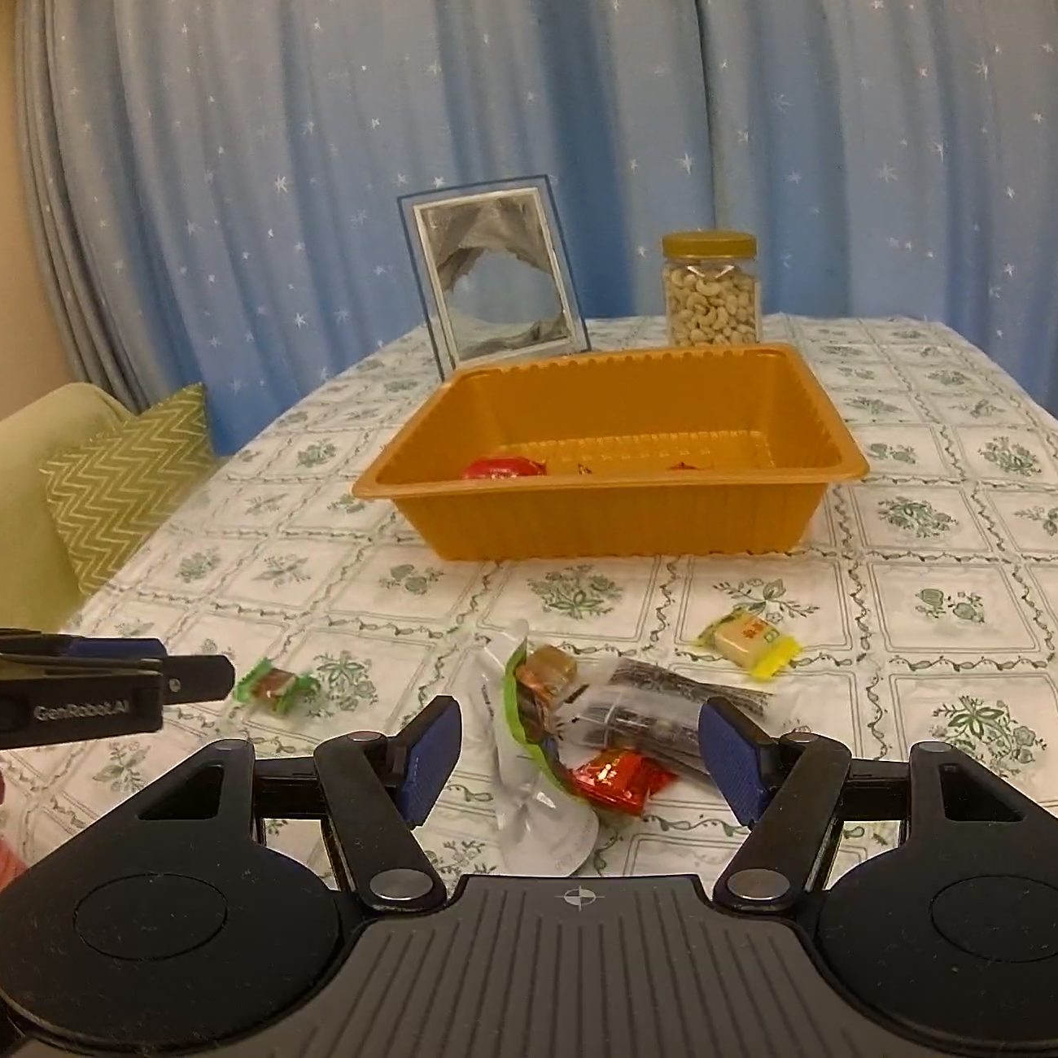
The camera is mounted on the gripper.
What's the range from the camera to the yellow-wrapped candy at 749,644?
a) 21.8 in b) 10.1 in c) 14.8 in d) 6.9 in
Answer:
b
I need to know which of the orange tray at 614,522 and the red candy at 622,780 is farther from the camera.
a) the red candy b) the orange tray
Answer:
b
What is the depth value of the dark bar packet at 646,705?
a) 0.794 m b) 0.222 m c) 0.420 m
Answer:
b
